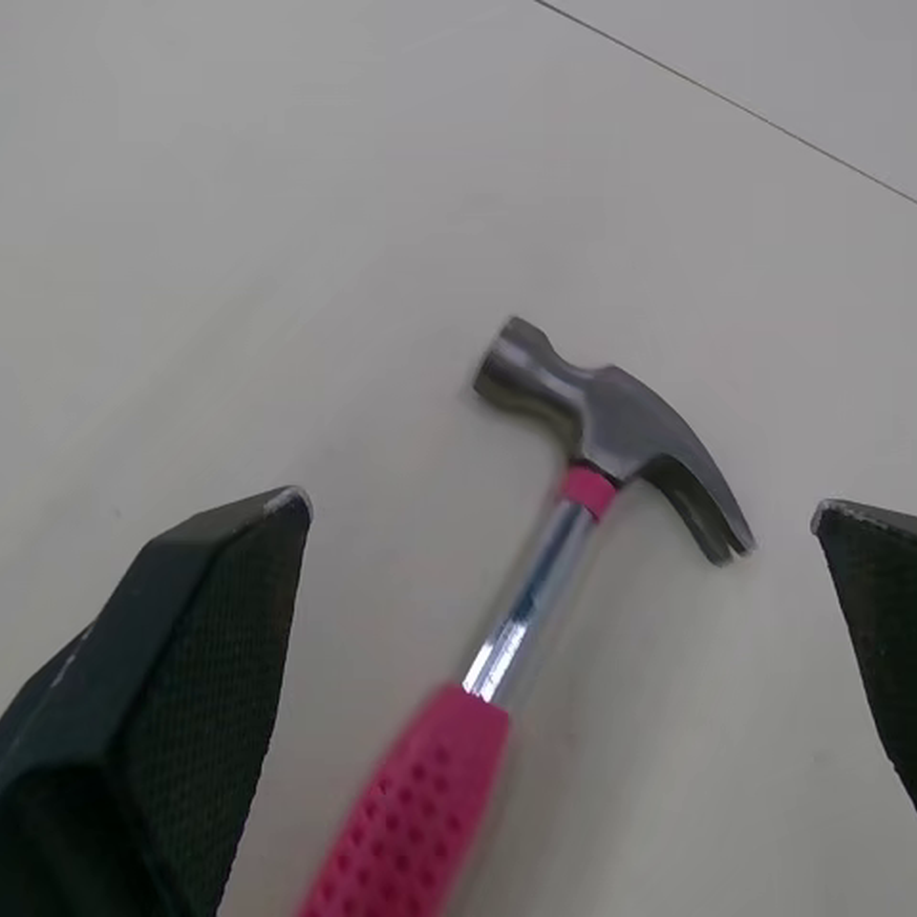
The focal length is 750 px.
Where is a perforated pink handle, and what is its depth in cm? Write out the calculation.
Location: (396, 858)
Edges: (363, 793), (469, 846)
Apparent span = √((469 - 363)² + (846 - 793)²) = 119 px
Physical span ≈ 2.0 cm
Distance from the camera = focal length · physical span / apparent span = 750 · 2.0 / 119 = 12.6 cm
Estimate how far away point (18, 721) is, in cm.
5.7
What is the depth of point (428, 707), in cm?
13.5
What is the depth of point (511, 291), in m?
0.179
